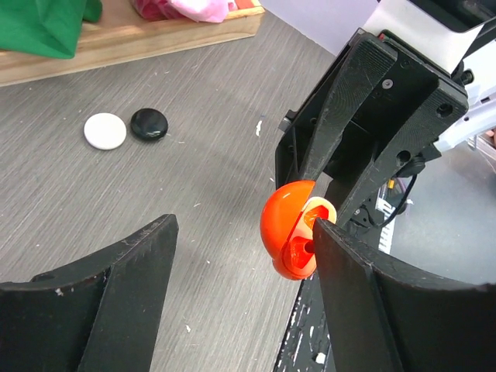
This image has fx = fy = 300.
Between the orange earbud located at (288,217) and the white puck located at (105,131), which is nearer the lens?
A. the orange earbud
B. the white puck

A.

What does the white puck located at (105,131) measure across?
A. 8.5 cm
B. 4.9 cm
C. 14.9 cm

B.

